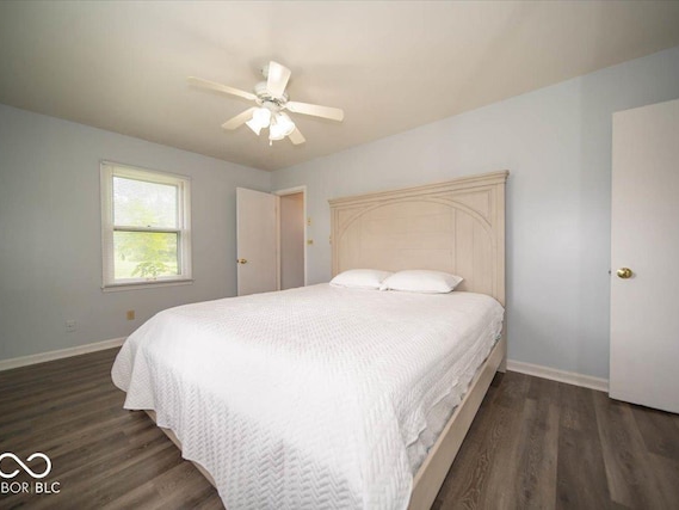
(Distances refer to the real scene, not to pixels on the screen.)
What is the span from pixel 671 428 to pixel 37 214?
16.8ft

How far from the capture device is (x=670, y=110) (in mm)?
1594

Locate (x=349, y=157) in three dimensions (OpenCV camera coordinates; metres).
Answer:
(0.14, -1.28, 3.49)

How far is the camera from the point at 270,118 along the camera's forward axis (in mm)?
1986

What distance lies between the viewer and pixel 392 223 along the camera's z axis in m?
2.96

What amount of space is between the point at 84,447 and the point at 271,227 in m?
3.23

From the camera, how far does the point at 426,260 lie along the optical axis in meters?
2.71

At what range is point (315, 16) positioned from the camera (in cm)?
151

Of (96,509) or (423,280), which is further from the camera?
(423,280)

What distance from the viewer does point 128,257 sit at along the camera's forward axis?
3.23m

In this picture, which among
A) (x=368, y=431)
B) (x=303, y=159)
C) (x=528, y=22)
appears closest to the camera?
(x=368, y=431)

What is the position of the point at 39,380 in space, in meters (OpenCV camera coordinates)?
(-2.42, 1.02, 2.26)

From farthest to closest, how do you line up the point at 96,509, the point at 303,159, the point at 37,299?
the point at 303,159, the point at 37,299, the point at 96,509

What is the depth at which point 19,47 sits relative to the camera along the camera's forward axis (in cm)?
179

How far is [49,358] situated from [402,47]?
4083 millimetres

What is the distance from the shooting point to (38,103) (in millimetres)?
2460

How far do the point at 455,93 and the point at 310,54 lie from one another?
1.25m

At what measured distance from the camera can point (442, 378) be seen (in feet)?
3.54

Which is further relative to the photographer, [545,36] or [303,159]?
[303,159]

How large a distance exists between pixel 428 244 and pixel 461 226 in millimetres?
354

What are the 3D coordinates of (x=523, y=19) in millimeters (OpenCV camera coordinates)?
(1060, -1349, 1494)

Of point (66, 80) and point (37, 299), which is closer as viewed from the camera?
point (66, 80)

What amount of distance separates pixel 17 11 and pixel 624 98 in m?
3.83
